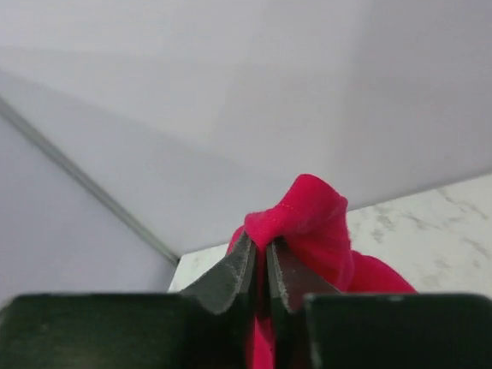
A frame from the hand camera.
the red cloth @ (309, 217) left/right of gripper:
Right
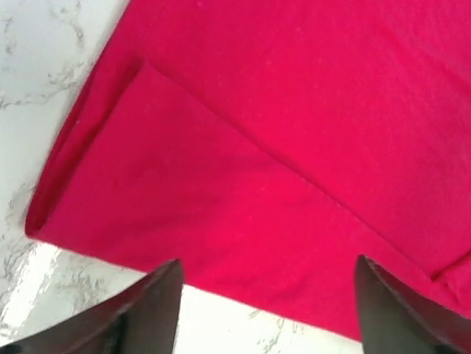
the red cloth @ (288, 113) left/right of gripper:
Right
